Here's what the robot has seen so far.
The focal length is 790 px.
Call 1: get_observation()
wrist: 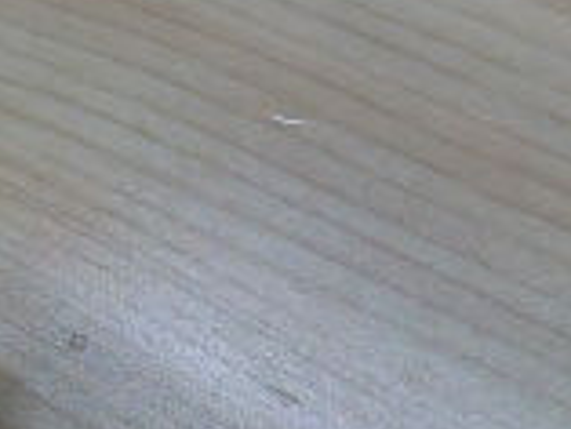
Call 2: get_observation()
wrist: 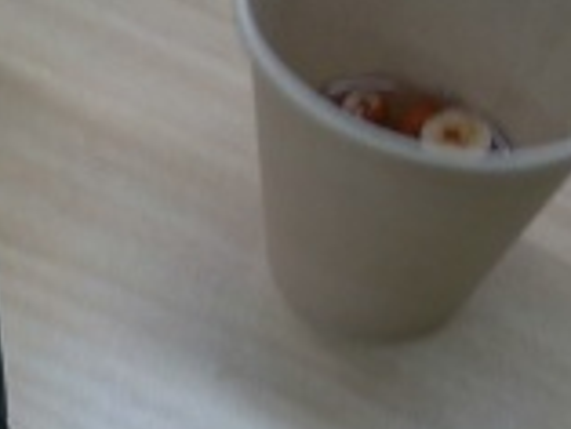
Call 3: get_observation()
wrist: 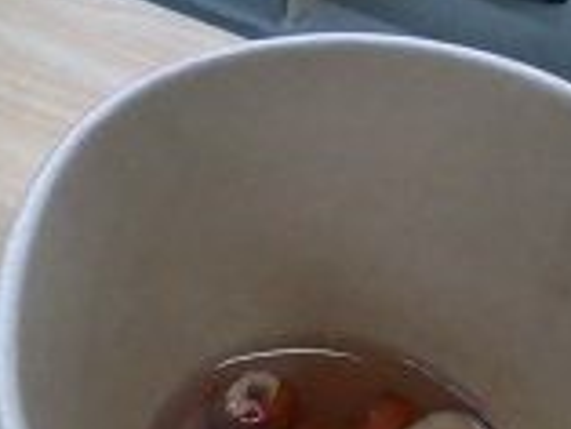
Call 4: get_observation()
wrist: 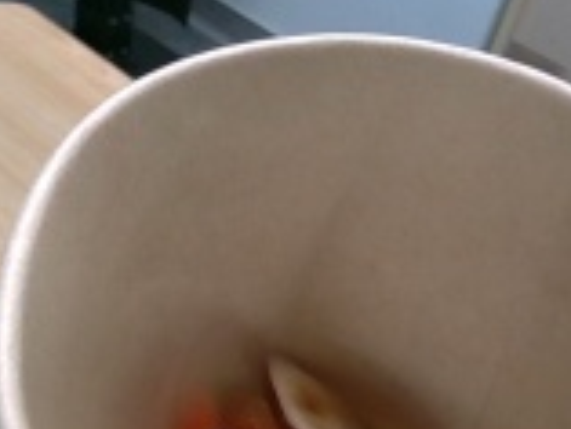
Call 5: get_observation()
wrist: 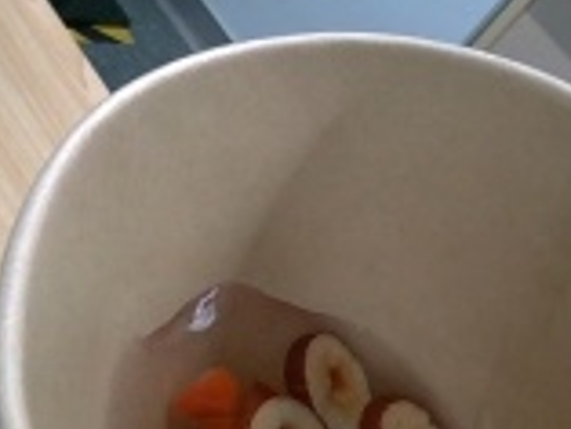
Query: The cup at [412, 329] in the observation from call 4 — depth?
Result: Estimated at 128 mm.
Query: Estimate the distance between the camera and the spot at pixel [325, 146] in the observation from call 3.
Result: It's 111 mm away.
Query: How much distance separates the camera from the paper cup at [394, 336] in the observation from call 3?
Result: That's 135 mm.
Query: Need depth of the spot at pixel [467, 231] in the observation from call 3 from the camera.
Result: 114 mm or so.
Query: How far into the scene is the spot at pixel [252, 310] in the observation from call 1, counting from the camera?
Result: Looks like 105 mm.
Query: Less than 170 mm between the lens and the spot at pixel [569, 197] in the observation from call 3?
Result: Yes
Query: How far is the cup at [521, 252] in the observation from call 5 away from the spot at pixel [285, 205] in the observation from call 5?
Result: Estimated: 34 mm.
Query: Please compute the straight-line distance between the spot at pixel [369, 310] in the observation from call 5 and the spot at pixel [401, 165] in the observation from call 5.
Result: It's about 29 mm.
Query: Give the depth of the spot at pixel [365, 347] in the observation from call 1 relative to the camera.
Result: The spot at pixel [365, 347] in the observation from call 1 sits about 103 mm away.
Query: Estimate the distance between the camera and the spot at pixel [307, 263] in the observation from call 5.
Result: Looks like 126 mm.
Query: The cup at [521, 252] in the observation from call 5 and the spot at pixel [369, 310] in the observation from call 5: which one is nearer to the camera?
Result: Closer: the cup at [521, 252] in the observation from call 5
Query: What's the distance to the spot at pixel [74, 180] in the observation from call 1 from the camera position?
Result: The spot at pixel [74, 180] in the observation from call 1 sits about 114 mm away.
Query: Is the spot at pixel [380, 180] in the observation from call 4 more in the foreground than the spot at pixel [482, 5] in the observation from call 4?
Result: Yes
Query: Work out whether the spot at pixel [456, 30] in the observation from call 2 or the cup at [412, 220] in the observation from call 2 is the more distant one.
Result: Farther: the spot at pixel [456, 30] in the observation from call 2
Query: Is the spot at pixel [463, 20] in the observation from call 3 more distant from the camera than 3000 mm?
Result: No
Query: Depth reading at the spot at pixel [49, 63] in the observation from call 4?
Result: Maybe 574 mm.
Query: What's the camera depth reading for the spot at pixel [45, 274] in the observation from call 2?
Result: Its depth is about 193 mm.
